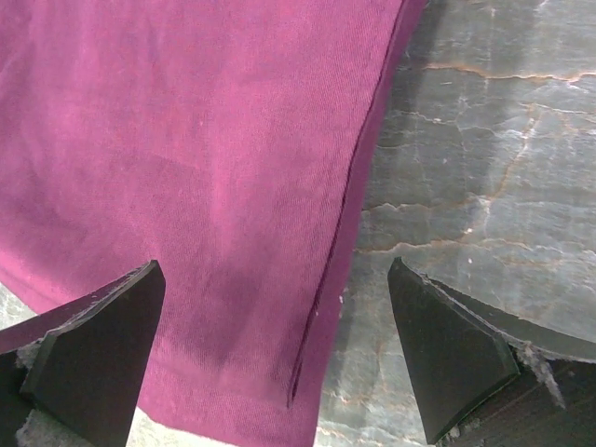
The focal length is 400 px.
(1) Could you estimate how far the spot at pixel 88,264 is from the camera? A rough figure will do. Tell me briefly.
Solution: The estimated depth of the spot at pixel 88,264 from the camera is 186 mm.
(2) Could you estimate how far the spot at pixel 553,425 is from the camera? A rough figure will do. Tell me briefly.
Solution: The estimated depth of the spot at pixel 553,425 from the camera is 64 mm.
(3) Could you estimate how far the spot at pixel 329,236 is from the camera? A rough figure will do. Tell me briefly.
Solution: The estimated depth of the spot at pixel 329,236 from the camera is 161 mm.
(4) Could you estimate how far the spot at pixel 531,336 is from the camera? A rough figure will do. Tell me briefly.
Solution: The estimated depth of the spot at pixel 531,336 from the camera is 82 mm.
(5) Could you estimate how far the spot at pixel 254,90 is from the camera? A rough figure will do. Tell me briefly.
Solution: The estimated depth of the spot at pixel 254,90 from the camera is 174 mm.
